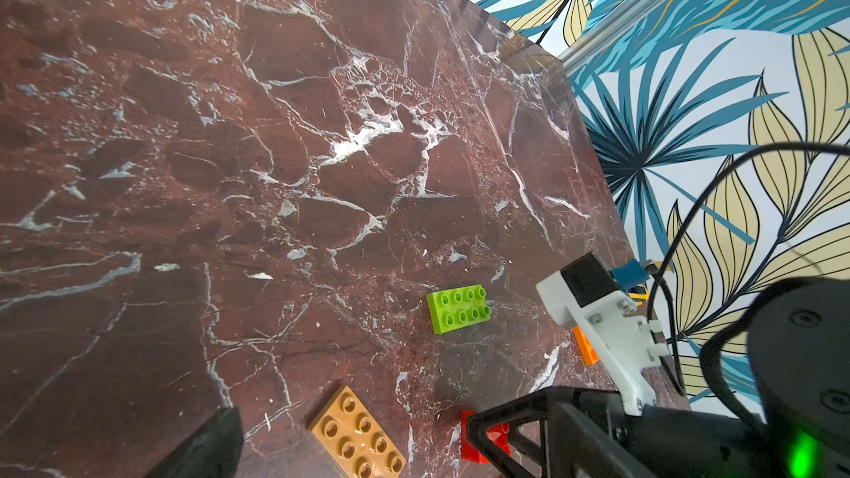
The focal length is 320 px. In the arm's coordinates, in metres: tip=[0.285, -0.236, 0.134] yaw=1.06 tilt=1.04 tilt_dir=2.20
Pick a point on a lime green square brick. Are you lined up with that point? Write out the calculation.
Lime green square brick: at (460, 307)
Where the gripper would land if lowered straight down: (272, 407)
Offset right in the image ≈ 0.147 m
Offset up in the image ≈ 0.072 m
Image right, in the arm's axes = (cos(yaw), sin(yaw)) = (cos(1.06), sin(1.06)) = (0.489, 0.872)
Image up, in the arm's axes = (-sin(yaw), cos(yaw)) = (-0.872, 0.489)
Move = offset right * image right + offset up * image up = 0.147 * (0.489, 0.872) + 0.072 * (-0.872, 0.489) = (0.009, 0.163) m
Goal = tip + move = (0.285, -0.236) + (0.009, 0.163) = (0.294, -0.073) m
Distance to move = sqrt(0.009^2 + 0.163^2) = 0.163 m
Lined up (within 0.02 m)? 0.163 >= 0.02, so no
